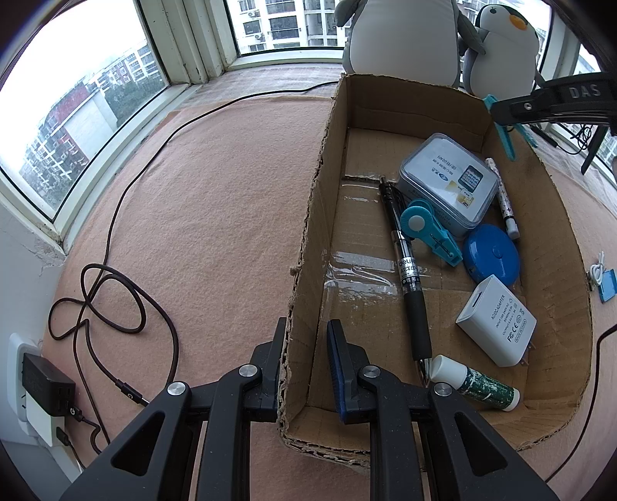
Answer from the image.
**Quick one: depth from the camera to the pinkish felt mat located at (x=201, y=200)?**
about 19.3 cm

